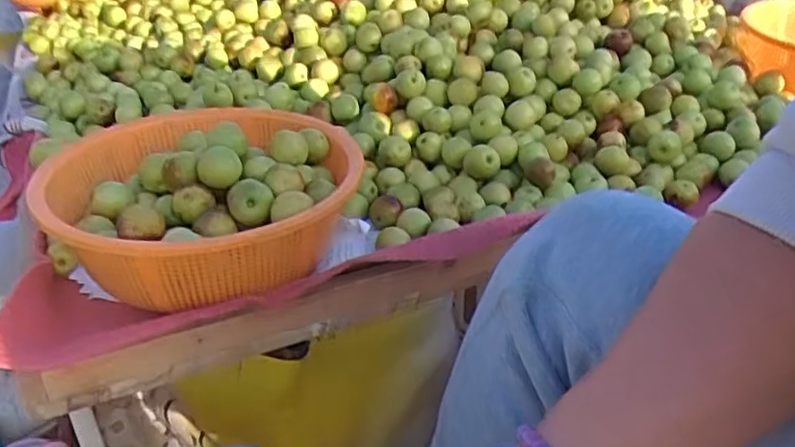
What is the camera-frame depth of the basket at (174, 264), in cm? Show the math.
Edges: (41, 231), (361, 151)
Real span across the view ≈ 28.8 cm
Span in pixels = √((361 − 41)² + (231 − 151)²) = 330 px
Focal length ≈ 650 px
Distance from the camera = focal length × real span / span in pixels = 650 × 28.8 / 330 = 56.7 cm
